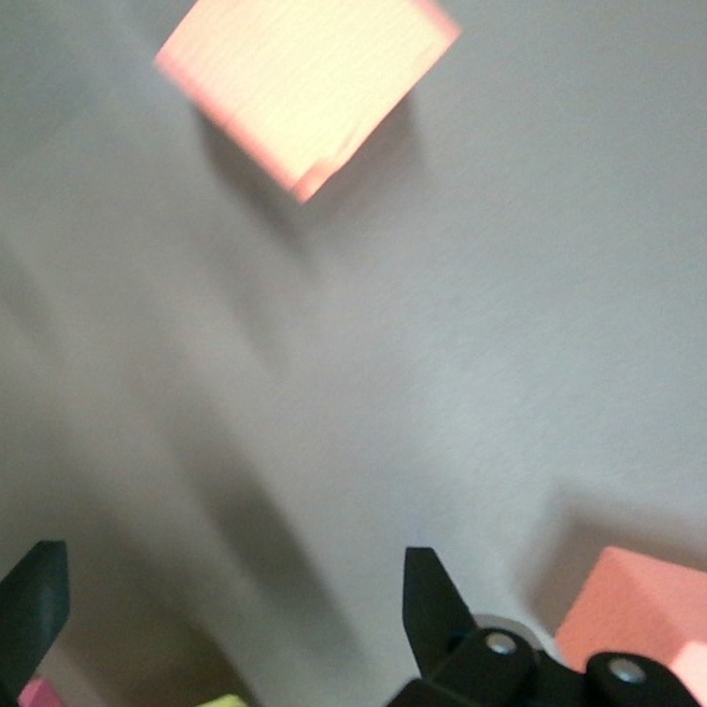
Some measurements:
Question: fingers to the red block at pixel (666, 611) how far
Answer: Approximately 18.5cm.

